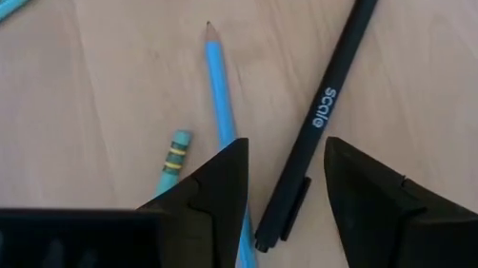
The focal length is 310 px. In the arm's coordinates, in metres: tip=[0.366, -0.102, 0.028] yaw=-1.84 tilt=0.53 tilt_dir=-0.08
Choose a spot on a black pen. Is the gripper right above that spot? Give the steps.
Black pen: at (291, 185)
Going straight down, the gripper lands at: (288, 153)
Gap right in the image ≈ 0.002 m
Gap up in the image ≈ -0.014 m
Image right, in the arm's axes = (cos(yaw), sin(yaw)) = (cos(-1.84), sin(-1.84)) = (-0.266, -0.964)
Image up, in the arm's axes = (-sin(yaw), cos(yaw)) = (0.964, -0.266)
Move = gap right · image right + gap up · image up = 0.002 · (-0.266, -0.964) + (-0.014) · (0.964, -0.266) = (-0.014, 0.002) m
New position = tip + move = (0.366, -0.102) + (-0.014, 0.002) = (0.352, -0.100) m
Distance to move = √((-0.014)² + 0.002²) = 0.014 m
Lined up (within 0.02 m)? 0.014 < 0.02, so yes
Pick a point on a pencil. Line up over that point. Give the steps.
Pencil: at (222, 105)
Going straight down, the gripper lands at: (288, 153)
Gap right in the image ≈ -0.030 m
Gap up in the image ≈ 0.023 m
Image right, in the arm's axes = (cos(yaw), sin(yaw)) = (cos(-1.84), sin(-1.84)) = (-0.266, -0.964)
Image up, in the arm's axes = (-sin(yaw), cos(yaw)) = (0.964, -0.266)
Move = gap right · image right + gap up · image up = -0.030 · (-0.266, -0.964) + 0.023 · (0.964, -0.266) = (0.030, 0.023) m
New position = tip + move = (0.366, -0.102) + (0.030, 0.023) = (0.396, -0.079) m
Distance to move = √(0.030² + 0.023²) = 0.038 m
Lined up already (within 0.02 m)? 0.038 ≥ 0.02, so no
